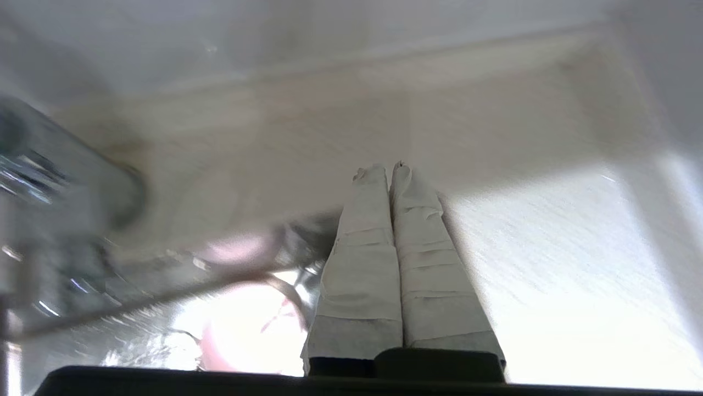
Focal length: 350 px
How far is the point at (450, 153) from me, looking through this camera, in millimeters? Estimated at 312 mm.
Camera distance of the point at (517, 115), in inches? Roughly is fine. It's about 13 in away.
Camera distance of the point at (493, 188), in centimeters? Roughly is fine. The camera is 30 cm from the point at (493, 188).
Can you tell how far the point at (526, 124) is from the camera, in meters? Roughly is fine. About 0.32 m.
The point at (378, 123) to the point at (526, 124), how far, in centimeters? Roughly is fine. I'd say 14 cm.
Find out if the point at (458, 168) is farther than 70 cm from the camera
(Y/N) N
